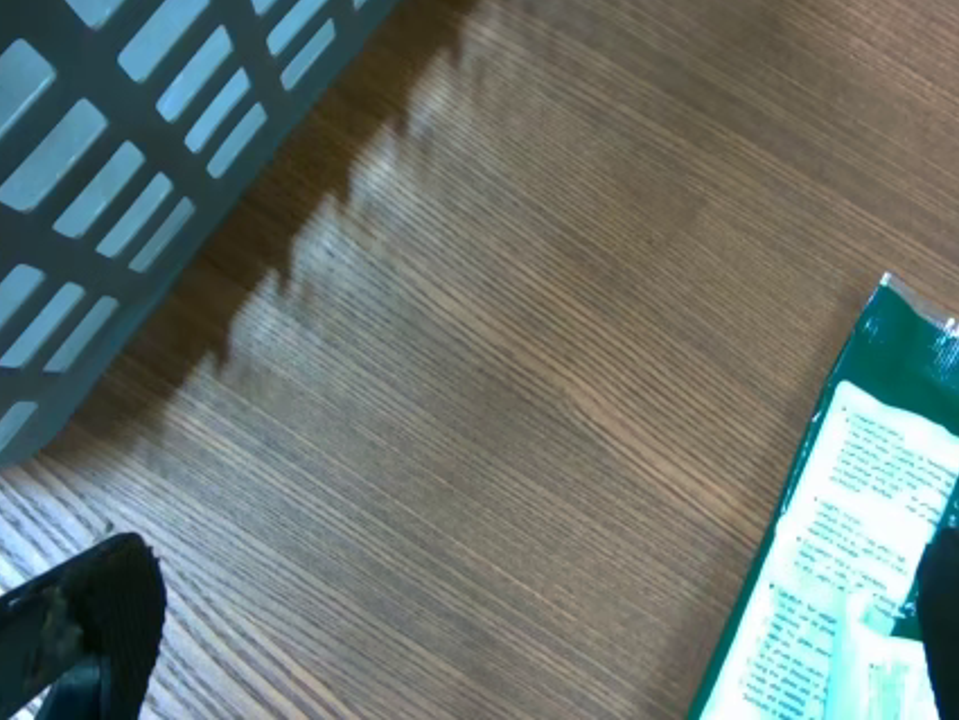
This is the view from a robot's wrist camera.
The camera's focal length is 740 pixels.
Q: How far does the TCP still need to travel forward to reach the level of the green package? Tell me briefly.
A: 5.8 inches in the pointing direction.
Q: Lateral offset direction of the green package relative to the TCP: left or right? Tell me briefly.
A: Easy: right.
